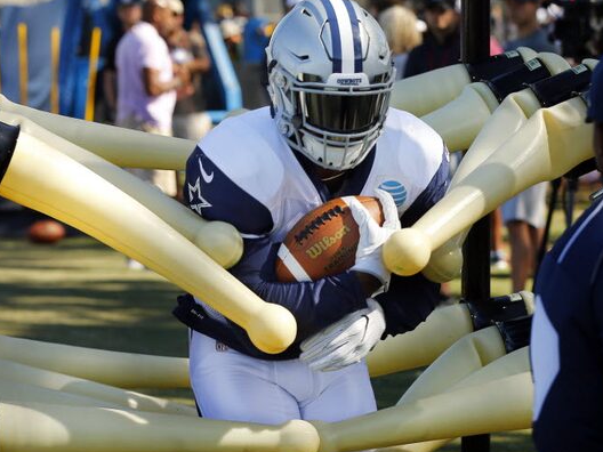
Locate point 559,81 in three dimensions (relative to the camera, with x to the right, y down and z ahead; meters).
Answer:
(0.74, -0.42, 4.17)

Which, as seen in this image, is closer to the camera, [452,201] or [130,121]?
[452,201]

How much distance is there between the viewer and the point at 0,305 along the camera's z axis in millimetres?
9588

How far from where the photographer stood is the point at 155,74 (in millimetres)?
11096

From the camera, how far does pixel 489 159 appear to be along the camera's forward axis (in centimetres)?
388

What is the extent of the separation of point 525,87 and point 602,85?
1526 millimetres

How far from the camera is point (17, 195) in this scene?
3570mm

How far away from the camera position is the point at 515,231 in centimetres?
866

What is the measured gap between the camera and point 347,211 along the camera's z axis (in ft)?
12.0

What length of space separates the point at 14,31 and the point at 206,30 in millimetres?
2227

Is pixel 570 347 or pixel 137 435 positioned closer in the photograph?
pixel 570 347

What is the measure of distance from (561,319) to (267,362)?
1312 mm

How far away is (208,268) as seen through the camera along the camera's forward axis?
3517 mm

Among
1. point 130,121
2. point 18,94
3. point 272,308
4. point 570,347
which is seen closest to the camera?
point 570,347

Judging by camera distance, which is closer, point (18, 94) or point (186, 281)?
point (186, 281)

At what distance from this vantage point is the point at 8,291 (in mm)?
10166

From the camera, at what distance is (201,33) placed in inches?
610

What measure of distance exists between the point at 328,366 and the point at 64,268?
787cm

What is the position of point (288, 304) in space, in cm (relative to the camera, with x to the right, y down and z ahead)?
(-3, 19, 358)

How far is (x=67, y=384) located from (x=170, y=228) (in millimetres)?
760

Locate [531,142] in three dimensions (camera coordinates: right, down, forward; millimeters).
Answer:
(623, -227, 3923)

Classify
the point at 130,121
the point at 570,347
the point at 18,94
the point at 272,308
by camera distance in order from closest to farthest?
the point at 570,347 < the point at 272,308 < the point at 130,121 < the point at 18,94

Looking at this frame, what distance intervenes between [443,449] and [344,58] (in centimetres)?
293
